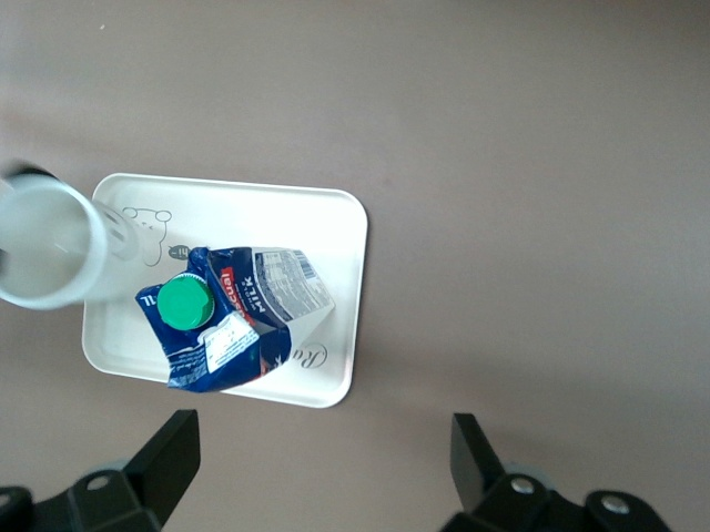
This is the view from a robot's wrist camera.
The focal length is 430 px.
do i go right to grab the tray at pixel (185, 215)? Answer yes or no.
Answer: No.
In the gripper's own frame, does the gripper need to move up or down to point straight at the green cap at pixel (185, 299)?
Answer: Up.
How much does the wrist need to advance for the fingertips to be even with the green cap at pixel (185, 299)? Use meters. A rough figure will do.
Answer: 0.09 meters.
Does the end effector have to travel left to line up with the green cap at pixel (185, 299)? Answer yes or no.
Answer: Yes.
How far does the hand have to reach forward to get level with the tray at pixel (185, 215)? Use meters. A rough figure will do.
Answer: 0.32 meters.
